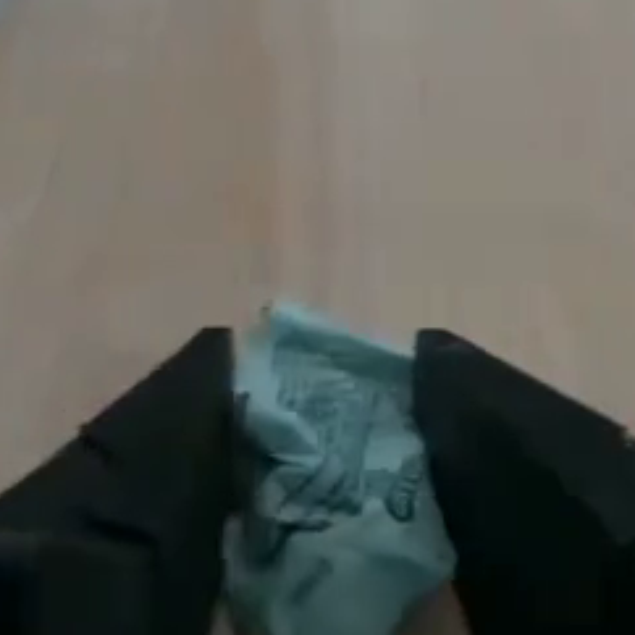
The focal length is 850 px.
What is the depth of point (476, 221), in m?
0.12
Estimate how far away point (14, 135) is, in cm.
12.3
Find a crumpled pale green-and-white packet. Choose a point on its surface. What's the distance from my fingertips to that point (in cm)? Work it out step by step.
Where the fingertips would meet: pixel (319, 361), depth ≈ 10.9 cm
Crumpled pale green-and-white packet: pixel (318, 455), depth ≈ 9.0 cm
Ahead = object depth − fingertip depth = 9.0 − 10.9 = -1.9 cm
Right of the fingertips ≈ -0.2 cm
Down from the fingertips ≈ 0.7 cm
Straight-line distance = √(ahead² + right² + down²) = √((-1.9)² + (-0.2)² + 0.7²) = 2.0 cm
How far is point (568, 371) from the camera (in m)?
0.11
